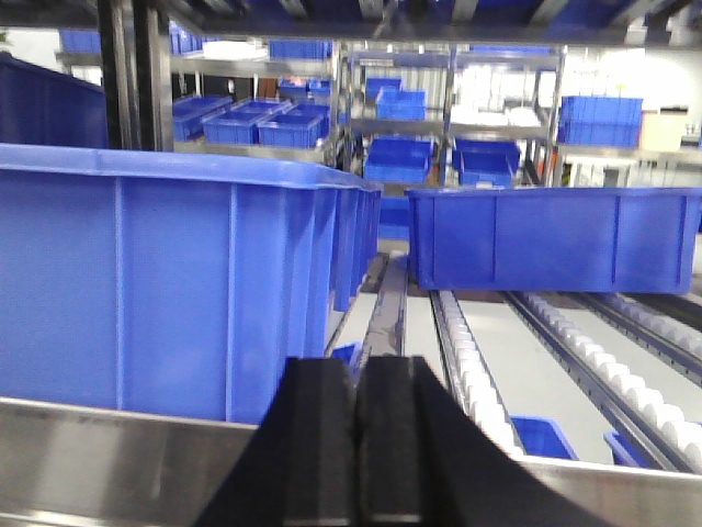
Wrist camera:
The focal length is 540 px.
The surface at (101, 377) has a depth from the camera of 29.8 centimetres.
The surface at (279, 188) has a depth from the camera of 27.9 centimetres.
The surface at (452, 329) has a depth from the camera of 62.1 centimetres.
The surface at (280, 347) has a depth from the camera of 29.9 centimetres.
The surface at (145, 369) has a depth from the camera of 29.8 centimetres.
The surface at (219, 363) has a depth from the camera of 29.3 centimetres.
